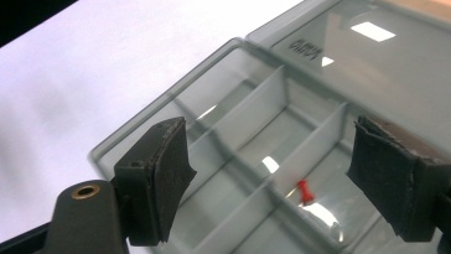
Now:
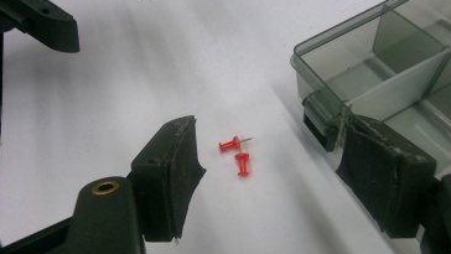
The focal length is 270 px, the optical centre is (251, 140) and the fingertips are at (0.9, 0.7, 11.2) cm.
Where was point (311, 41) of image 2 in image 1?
[106, 143]
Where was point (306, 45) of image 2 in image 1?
[103, 146]
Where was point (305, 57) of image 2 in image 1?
[103, 159]
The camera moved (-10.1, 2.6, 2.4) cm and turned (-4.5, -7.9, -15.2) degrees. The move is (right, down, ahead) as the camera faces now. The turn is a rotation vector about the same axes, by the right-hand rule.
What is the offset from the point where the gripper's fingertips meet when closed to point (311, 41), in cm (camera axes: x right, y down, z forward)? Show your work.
In image 1: (106, 143)
Lens distortion: small
With the camera's turn undone = (106, 143) rotated by (4.5, 7.9, 15.2) degrees = (156, 91)
Shift in x = 156 - 311 = -155 px
Pixels from centre = 156 - 251 = -95 px
Depth = (focal length * move right - pixels from centre * move ahead) / shift = (270 * (-10.1) - (-95) * 2.4) / (-155) = (-2727 - (-228)) / (-155) = -2499 / (-155) = 16.1 cm
Right of the camera = (x - centre x) * depth / focal length = (311 - 251) * 16.1 / 270 = 3.6 cm
Down from the camera = (y - centre y) * depth / focal length = (41 - 140) * 16.1 / 270 = -5.9 cm
Offset = (right, down, depth) - fingertips = (3.6, -5.9, 16.1) - (0.9, 0.7, 11.2) = (2.7, -6.6, 4.9) cm
Would closing now pinch that exact spot? no
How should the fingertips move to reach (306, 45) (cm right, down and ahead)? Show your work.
In image 1: (103, 146)
Lens distortion: small
With the camera's turn undone = (103, 146) rotated by (4.5, 7.9, 15.2) degrees = (153, 93)
Shift in x = 153 - 306 = -153 px
Pixels from centre = 153 - 251 = -98 px
Depth = (focal length * move right - pixels from centre * move ahead) / shift = (270 * (-10.1) - (-98) * 2.4) / (-153) = (-2727 - (-235.2)) / (-153) = -2491.8 / (-153) = 16.3 cm
Right of the camera = (x - centre x) * depth / focal length = (306 - 251) * 16.3 / 270 = 3.3 cm
Down from the camera = (y - centre y) * depth / focal length = (45 - 140) * 16.3 / 270 = -5.7 cm
Offset = (right, down, depth) - fingertips = (3.3, -5.7, 16.3) - (0.9, 0.7, 11.2) = (2.4, -6.4, 5.1) cm
Would closing now pinch that exact spot? no
